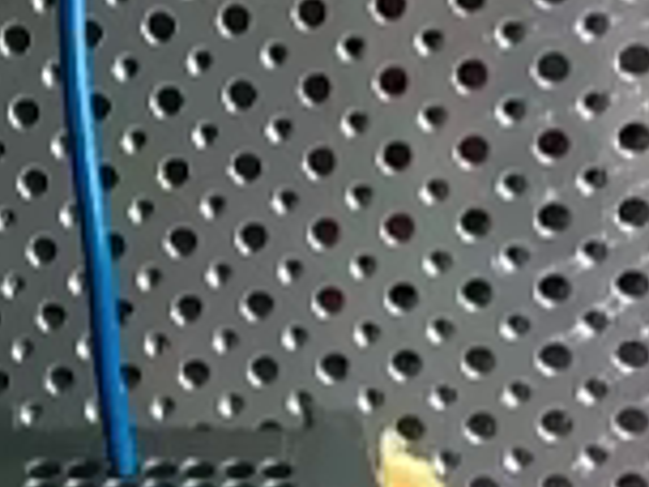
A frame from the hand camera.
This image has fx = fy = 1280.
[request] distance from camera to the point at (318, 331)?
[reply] ~36.7 centimetres
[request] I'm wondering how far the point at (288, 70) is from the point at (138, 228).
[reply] ~6.0 centimetres
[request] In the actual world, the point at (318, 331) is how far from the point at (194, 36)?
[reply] ~8.9 centimetres
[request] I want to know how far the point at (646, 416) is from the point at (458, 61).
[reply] ~11.3 centimetres
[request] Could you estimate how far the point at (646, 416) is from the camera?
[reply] ~37.4 centimetres
